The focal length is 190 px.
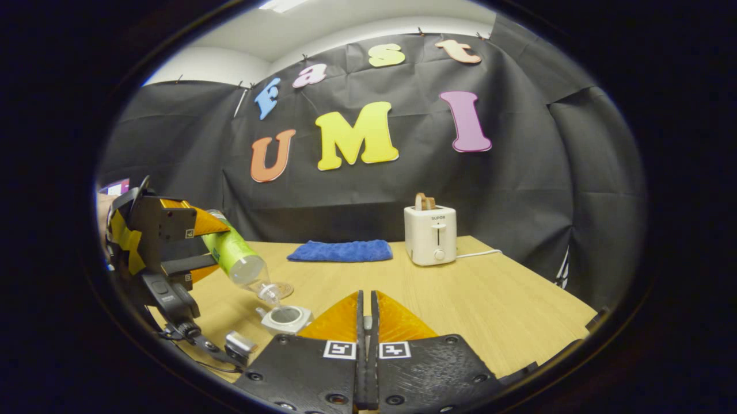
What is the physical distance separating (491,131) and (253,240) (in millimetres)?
1263

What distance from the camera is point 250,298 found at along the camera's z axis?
0.296m

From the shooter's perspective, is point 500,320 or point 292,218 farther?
point 292,218

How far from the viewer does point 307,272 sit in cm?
46.3

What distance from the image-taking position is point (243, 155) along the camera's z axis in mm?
871

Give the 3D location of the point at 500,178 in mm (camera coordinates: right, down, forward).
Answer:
(474, -139, 540)

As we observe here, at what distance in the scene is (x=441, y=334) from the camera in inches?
7.44

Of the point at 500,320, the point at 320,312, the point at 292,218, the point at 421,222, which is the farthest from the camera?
the point at 292,218

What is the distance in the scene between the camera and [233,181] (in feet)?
2.805

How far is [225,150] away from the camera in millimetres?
898

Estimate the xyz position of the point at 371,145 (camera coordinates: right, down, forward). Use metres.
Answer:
(0.001, -0.297, 0.677)

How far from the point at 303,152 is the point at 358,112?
0.318 m

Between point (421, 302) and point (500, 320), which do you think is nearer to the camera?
point (500, 320)

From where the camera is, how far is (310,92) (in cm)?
76.2

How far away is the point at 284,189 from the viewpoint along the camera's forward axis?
78.2 cm

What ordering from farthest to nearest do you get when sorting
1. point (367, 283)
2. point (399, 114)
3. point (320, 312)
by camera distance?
point (399, 114), point (367, 283), point (320, 312)

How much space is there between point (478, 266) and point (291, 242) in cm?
75.7

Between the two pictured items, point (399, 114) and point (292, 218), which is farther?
point (292, 218)

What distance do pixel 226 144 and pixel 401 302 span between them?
4.689ft

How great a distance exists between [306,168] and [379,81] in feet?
1.946

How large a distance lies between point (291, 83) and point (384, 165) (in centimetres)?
93.5

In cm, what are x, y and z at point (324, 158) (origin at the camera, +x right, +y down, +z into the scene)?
(-19.8, -26.0, 73.7)

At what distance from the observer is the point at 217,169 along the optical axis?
858 millimetres
